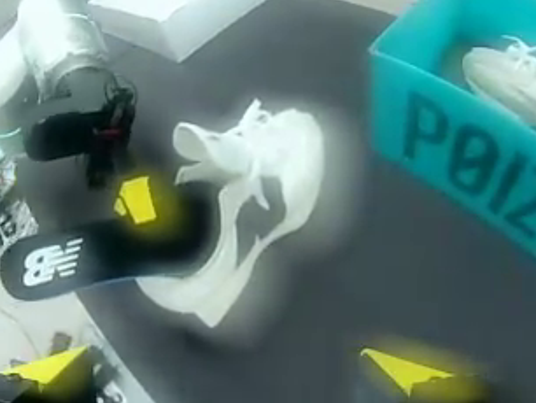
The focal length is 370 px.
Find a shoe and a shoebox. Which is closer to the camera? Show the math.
Shoe: at (274, 151), depth ~ 39.4 cm
Shoebox: at (500, 156), depth ~ 27.2 cm
Compare the depths: 27.2 < 39.4
Closer: shoebox
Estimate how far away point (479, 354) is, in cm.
29.6
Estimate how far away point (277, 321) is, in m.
0.385
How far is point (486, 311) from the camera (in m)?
0.312
